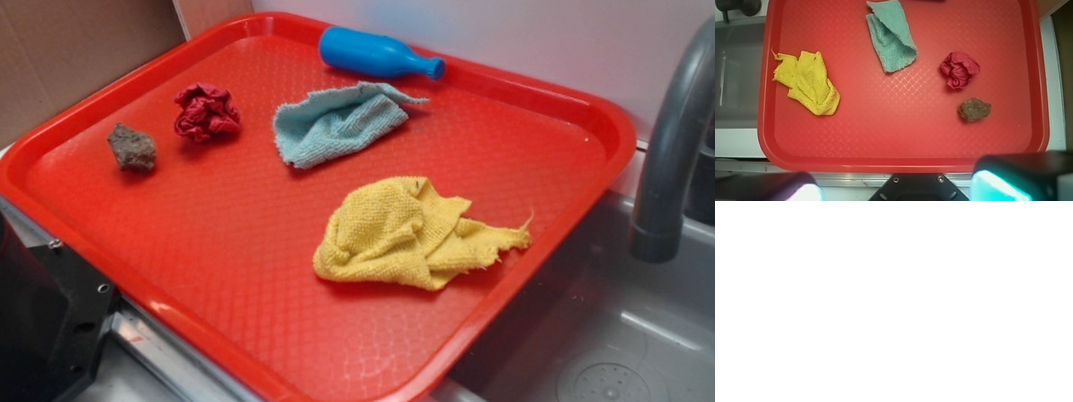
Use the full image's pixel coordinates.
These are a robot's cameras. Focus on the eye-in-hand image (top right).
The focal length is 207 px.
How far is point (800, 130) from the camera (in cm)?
28.9
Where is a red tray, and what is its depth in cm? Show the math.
Location: (783, 148)
Edge pixels: (761, 70), (1043, 70)
Size in pixels = 1043 - 761 = 282 px
True size ≈ 40.9 cm
Distance = focal length · true size / size in pixels = 207 · 40.9 / 282 = 30.0 cm
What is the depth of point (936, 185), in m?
0.267
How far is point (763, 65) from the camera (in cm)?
28.9
